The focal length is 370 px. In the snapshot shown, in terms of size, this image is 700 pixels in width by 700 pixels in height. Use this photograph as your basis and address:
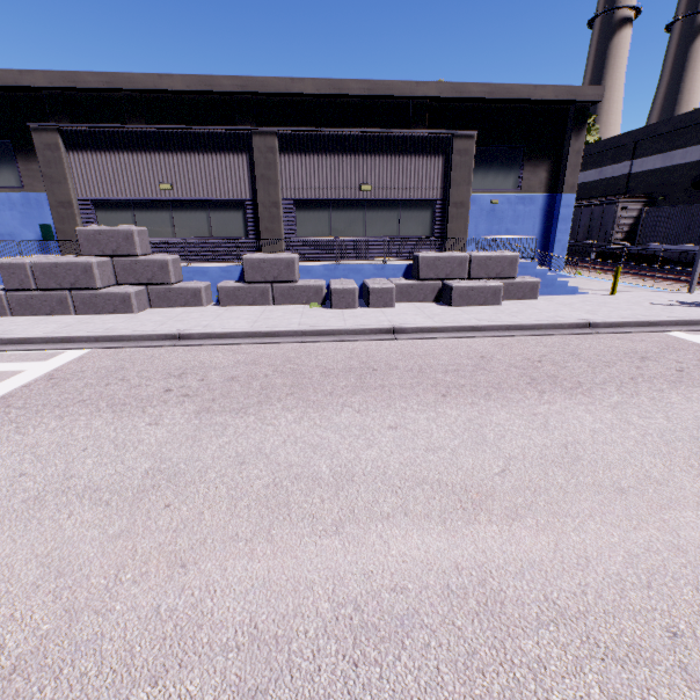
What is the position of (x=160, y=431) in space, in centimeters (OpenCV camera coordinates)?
(-289, 125, 574)

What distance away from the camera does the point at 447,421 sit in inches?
232

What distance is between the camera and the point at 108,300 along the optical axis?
41.6ft

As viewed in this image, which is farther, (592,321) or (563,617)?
(592,321)

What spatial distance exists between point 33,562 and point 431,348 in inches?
324

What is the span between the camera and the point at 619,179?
111 feet

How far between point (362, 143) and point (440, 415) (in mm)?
13083

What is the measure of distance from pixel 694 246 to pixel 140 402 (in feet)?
98.8

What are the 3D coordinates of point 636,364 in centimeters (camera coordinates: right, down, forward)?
(653, 33, 827)

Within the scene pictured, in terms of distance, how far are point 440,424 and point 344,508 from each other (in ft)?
7.73

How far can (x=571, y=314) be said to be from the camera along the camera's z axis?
12.1 m

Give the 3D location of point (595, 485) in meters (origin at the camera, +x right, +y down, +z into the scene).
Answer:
(2.94, 1.62, 4.35)

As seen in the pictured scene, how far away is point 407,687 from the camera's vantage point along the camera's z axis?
2.44m

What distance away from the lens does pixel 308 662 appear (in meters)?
2.60

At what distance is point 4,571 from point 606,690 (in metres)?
4.92

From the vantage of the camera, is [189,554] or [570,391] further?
[570,391]

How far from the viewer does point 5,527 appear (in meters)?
3.90

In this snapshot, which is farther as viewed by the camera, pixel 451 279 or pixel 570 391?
pixel 451 279

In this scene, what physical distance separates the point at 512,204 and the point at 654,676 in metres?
26.1

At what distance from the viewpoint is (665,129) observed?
28.8 metres

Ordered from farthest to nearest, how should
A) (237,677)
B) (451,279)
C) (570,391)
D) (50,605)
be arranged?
(451,279)
(570,391)
(50,605)
(237,677)

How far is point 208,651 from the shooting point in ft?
8.83

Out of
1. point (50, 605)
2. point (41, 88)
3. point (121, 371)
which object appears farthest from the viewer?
point (41, 88)
